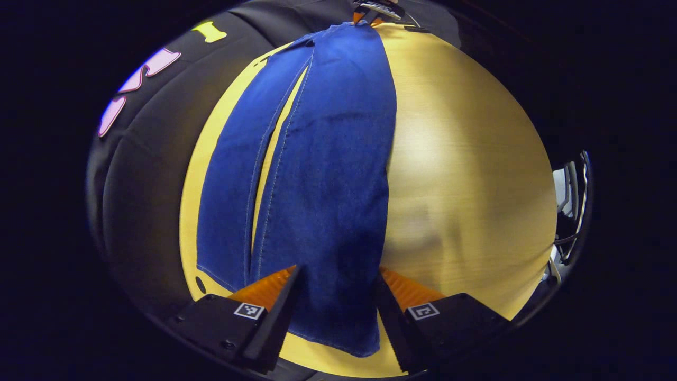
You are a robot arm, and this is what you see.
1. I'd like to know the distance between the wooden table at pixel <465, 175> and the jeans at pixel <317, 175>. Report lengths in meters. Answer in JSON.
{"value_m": 0.150}
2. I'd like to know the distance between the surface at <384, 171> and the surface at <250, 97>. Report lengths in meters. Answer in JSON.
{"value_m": 0.340}
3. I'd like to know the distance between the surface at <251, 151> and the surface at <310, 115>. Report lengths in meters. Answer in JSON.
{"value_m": 0.106}
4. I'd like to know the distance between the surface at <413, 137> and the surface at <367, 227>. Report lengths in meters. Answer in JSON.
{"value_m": 0.112}
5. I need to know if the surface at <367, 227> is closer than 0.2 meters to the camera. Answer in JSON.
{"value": true}
